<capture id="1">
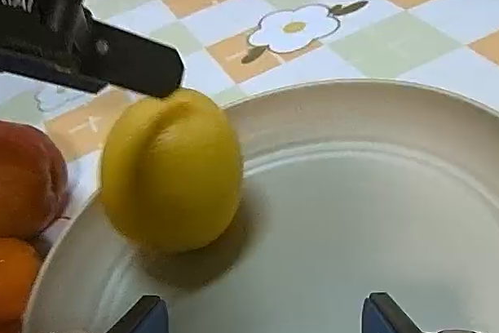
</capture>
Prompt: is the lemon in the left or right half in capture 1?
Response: left

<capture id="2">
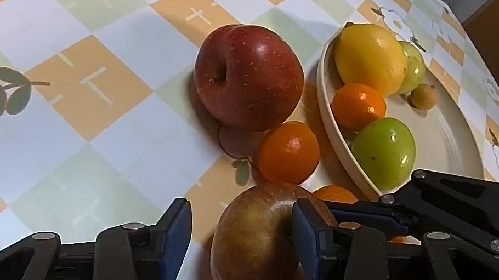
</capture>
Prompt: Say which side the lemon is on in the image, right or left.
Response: right

